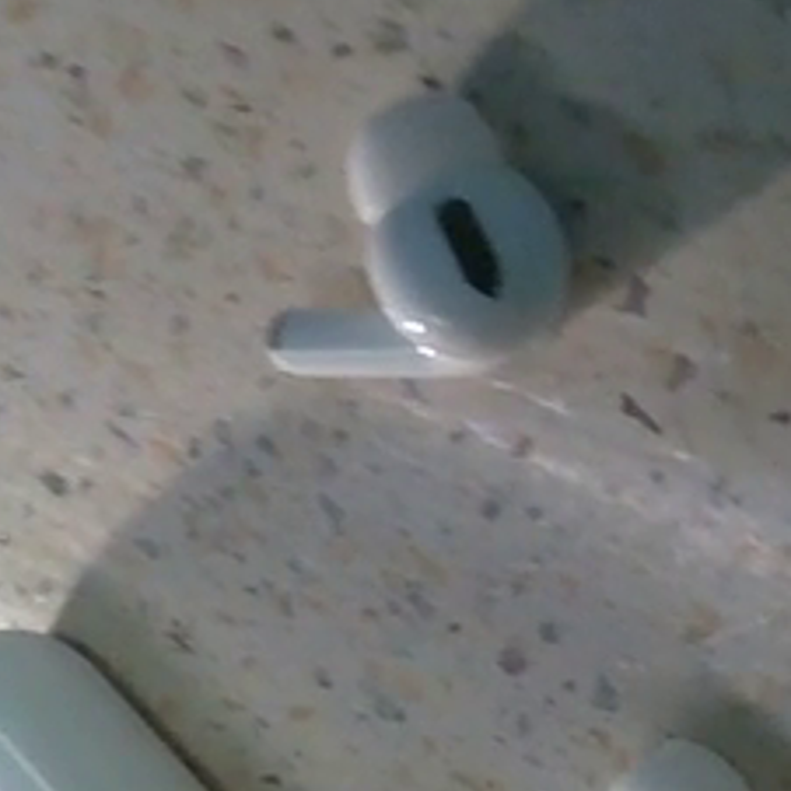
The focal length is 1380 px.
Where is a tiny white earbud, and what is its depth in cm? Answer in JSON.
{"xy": [463, 243], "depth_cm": 10.3}
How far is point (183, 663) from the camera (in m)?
0.164
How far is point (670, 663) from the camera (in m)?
0.123
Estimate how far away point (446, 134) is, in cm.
10.7
